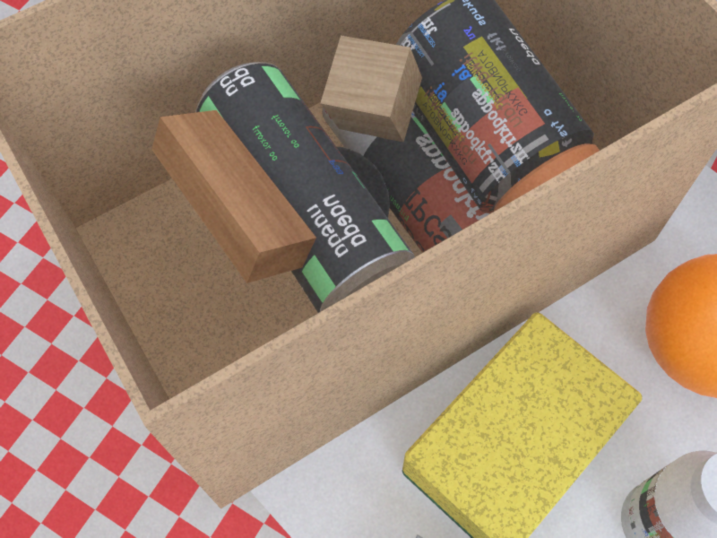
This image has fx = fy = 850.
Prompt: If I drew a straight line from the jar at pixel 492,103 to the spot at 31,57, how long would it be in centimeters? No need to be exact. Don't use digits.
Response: Twenty-two centimetres

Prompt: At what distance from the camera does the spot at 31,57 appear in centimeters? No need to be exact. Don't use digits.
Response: Forty centimetres

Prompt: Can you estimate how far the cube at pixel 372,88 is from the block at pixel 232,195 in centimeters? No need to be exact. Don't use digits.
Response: Nine centimetres

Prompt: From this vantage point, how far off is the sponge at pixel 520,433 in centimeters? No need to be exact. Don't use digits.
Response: Forty-three centimetres

